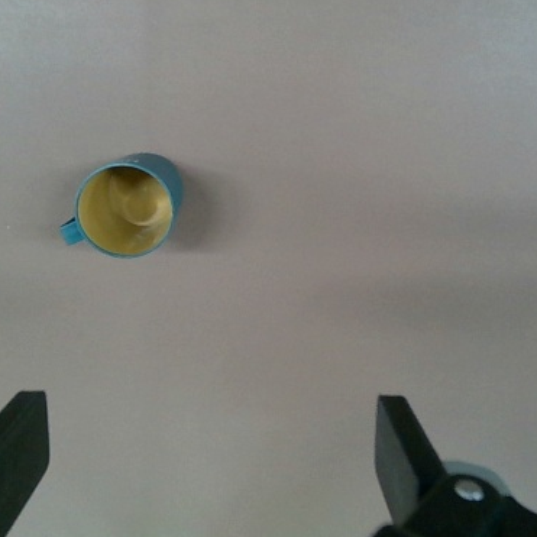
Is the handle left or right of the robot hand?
left
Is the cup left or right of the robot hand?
left
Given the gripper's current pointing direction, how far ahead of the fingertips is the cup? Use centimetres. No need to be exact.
40
